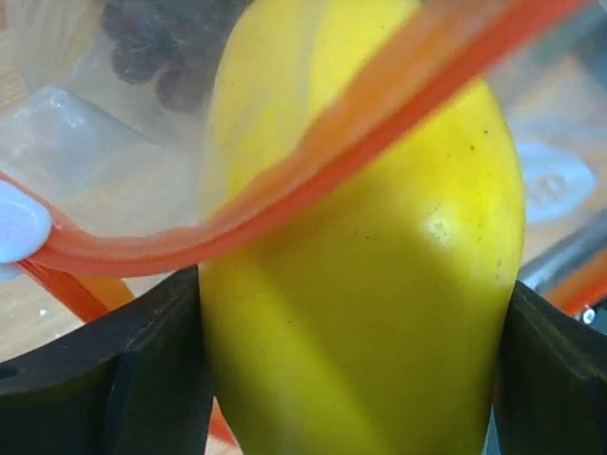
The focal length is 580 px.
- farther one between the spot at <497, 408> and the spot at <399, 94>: The spot at <497, 408>
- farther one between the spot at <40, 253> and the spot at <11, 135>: The spot at <11, 135>
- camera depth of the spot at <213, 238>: 10.2 centimeters
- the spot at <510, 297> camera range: 11.3 centimeters
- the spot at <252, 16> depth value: 11.2 centimeters
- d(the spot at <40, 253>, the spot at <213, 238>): 4.2 centimeters
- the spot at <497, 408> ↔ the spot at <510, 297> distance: 2.8 centimeters
